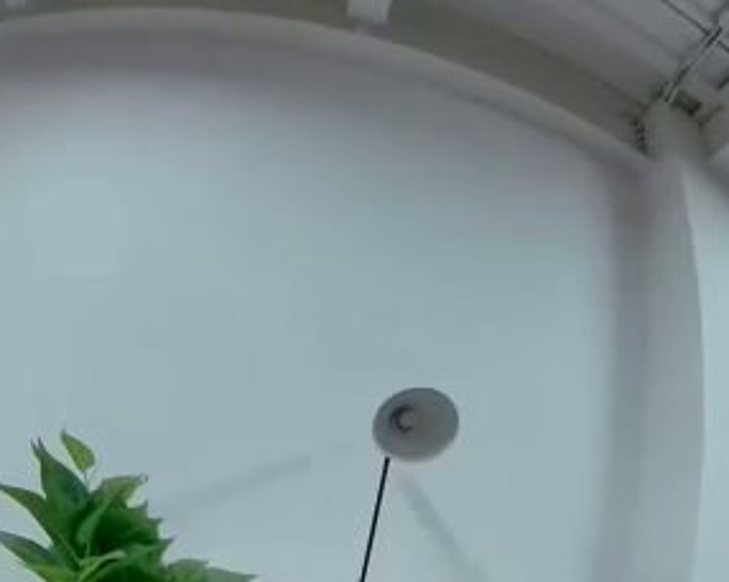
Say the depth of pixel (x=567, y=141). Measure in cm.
152.6

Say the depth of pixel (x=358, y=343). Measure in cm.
103.2

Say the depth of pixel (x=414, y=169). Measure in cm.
131.1

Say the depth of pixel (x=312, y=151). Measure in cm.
128.8

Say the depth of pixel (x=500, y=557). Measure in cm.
81.3

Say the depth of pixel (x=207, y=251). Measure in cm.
109.6

